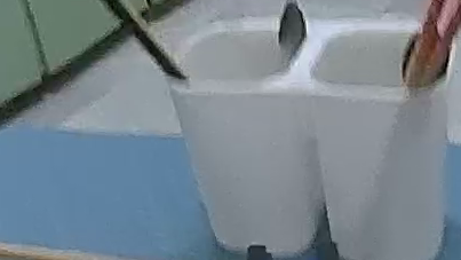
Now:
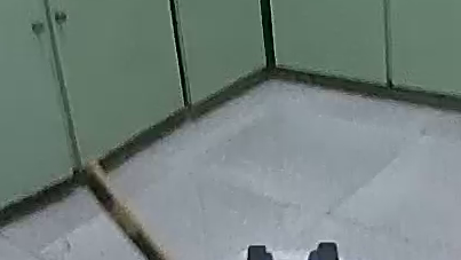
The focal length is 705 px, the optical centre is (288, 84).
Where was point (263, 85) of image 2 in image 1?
out of view
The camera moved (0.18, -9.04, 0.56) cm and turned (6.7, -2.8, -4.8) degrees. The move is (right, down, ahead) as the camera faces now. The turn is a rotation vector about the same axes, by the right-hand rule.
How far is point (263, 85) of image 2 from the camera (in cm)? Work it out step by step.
In image 1: out of view, so can't triangulate
Depth by eye ≈ 247.0 cm
